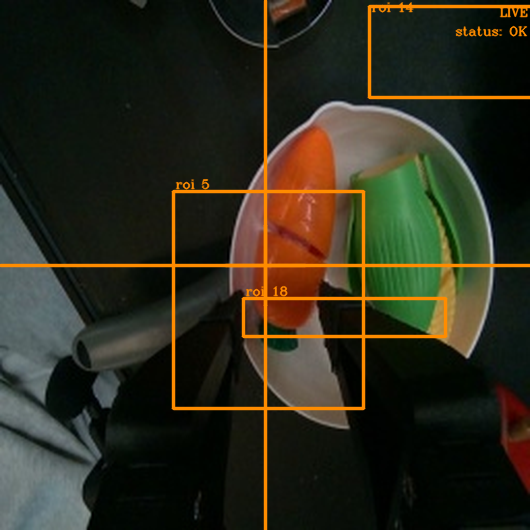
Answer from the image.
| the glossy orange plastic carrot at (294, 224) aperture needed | 3.2 cm |
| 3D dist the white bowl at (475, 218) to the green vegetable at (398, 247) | 3.4 cm |
